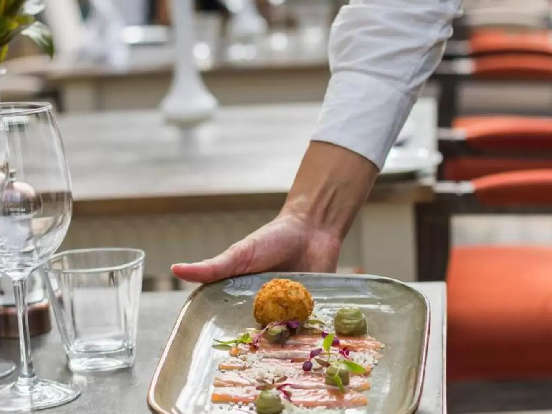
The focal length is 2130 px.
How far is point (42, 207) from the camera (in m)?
1.489
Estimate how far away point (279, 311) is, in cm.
154.4
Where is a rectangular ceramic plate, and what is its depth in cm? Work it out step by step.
Location: (237, 316)
Opposite edges: (154, 376), (427, 344)
Size in pixels = √((427 − 154)² + (376 − 344)²) = 275 px
Real size ≈ 19.3 cm
Distance = focal length × real size / size in pixels = 2130 × 19.3 / 275 = 149.5 cm
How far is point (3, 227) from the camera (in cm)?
148.7
